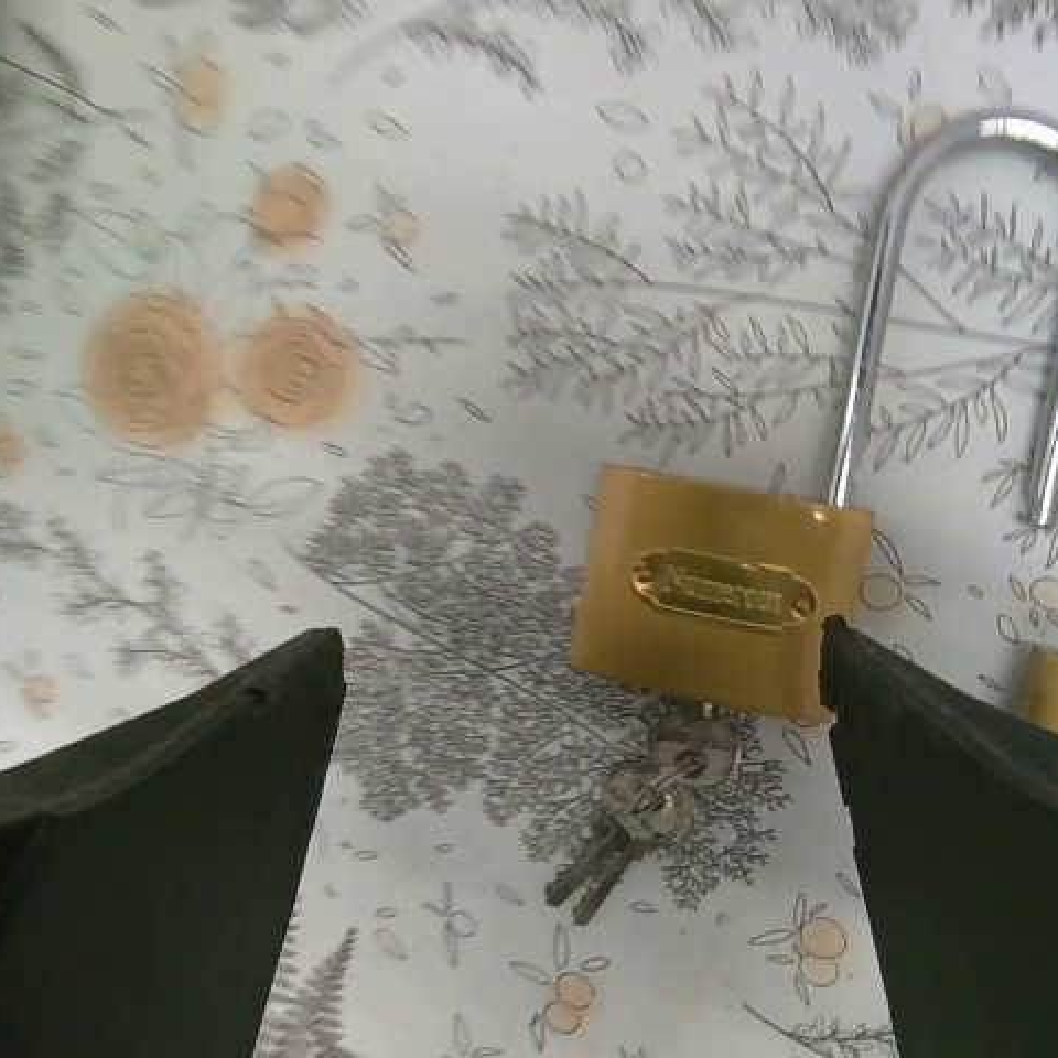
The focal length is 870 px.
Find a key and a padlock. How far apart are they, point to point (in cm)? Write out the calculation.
Key: pixel (699, 743), depth ≈ 19.6 cm
Padlock: pixel (713, 583), depth ≈ 17.7 cm
Offset across the image ≈ 3.7 cm
Depth offset = 19.6 - 17.7 = 1.9 cm
Straight-line distance = sqrt(offset across the image^2 + depth offset^2) = sqrt(3.7^2 + 1.9^2) = 4.2 cm
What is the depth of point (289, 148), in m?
0.206
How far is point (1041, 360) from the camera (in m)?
0.175
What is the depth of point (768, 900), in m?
0.196
